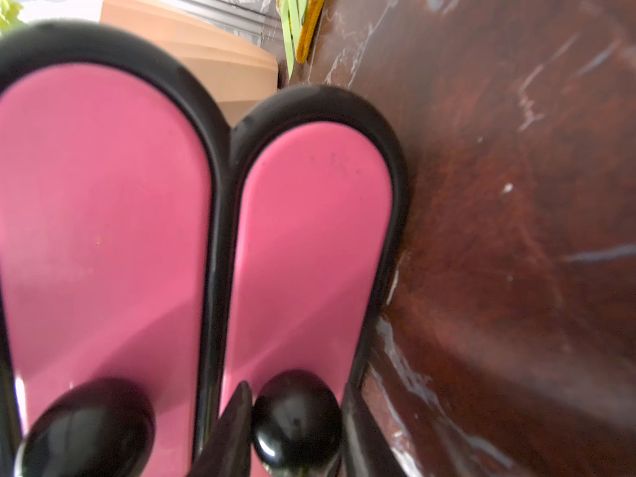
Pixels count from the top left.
### Find out if the black knob near [294, 416] is farther than 50 millimetres from the camera
A. Yes
B. No
A. Yes

### Range to the spot at [115, 263]?
A. 41 millimetres
B. 69 millimetres
B. 69 millimetres

### Find the distance between the spot at [127, 423] and the black knob near [294, 416].
A. 69 millimetres
B. 46 millimetres
B. 46 millimetres

### Check: the spot at [468, 271] nearer than 40 millimetres to camera?
A. No
B. Yes
A. No

### The spot at [443, 355] from the spot at [414, 214], distance?
A. 65 millimetres
B. 26 millimetres
C. 16 millimetres
D. 41 millimetres
D. 41 millimetres

### Give the depth of the spot at [33, 159] relative to the camera.
A. 104 millimetres
B. 56 millimetres
B. 56 millimetres

### In this picture, how far from the camera is the spot at [127, 423]?
A. 67 millimetres
B. 106 millimetres
C. 42 millimetres
A. 67 millimetres

